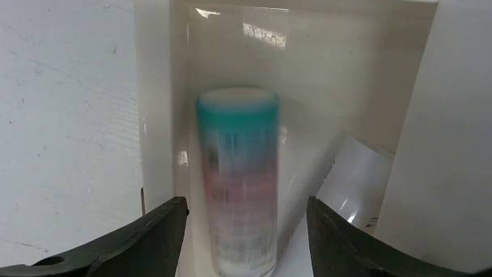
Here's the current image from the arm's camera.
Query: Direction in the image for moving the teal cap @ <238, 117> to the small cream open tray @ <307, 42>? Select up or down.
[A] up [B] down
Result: A
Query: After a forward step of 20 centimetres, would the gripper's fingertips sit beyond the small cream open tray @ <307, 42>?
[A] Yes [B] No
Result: A
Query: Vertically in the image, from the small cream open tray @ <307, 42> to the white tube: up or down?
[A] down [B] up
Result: A
